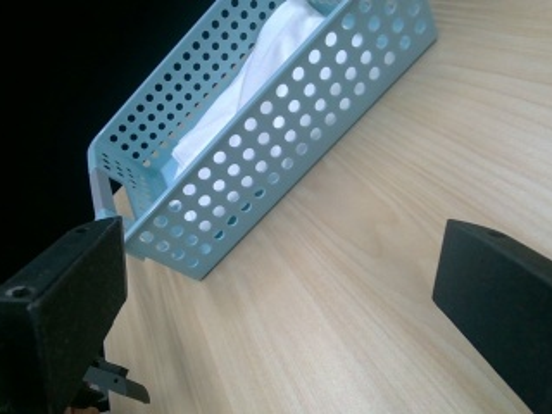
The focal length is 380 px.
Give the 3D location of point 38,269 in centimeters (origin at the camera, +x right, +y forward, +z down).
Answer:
(-4.3, 6.4, 1.2)

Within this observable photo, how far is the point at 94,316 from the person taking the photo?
75 mm

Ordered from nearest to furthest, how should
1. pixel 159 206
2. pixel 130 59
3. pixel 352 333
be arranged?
pixel 352 333 < pixel 159 206 < pixel 130 59

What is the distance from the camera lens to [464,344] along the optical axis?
0.181 m

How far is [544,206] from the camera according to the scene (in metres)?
0.193

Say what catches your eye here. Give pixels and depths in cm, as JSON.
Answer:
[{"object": "folded white cloth", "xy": [257, 69], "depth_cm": 35.9}, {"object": "blue perforated basket", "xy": [257, 164], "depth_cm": 27.2}]

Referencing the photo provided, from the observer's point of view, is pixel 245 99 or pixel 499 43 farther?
pixel 245 99

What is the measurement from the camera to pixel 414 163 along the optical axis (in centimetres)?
24.9

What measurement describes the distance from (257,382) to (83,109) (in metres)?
0.916

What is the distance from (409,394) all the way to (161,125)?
362 mm

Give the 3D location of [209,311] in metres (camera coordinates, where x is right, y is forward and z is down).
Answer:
(-0.051, 0.283, 0.080)

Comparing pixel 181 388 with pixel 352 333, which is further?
pixel 181 388

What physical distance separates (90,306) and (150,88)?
0.371 meters

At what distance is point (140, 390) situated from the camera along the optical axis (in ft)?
0.692

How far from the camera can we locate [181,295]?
1.017ft

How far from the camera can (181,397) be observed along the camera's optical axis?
255mm

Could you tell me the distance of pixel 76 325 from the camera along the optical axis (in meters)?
0.068

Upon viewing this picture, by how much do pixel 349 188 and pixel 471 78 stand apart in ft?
0.350
